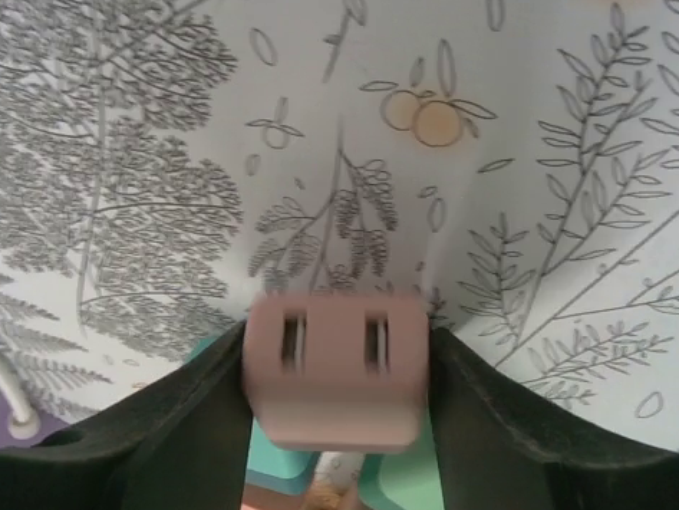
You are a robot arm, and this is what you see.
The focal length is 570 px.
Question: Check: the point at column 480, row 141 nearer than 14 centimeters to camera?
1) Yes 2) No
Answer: 1) Yes

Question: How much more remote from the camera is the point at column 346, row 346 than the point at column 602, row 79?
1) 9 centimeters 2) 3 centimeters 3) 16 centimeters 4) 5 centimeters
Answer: 2) 3 centimeters

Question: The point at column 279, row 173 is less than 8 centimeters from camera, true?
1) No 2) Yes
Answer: 1) No

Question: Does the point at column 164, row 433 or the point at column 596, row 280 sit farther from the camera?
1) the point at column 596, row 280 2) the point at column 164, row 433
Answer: 1) the point at column 596, row 280

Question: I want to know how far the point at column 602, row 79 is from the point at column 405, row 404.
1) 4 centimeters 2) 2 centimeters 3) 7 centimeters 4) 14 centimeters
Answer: 3) 7 centimeters

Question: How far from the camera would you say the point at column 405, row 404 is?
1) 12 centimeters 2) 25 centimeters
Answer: 1) 12 centimeters

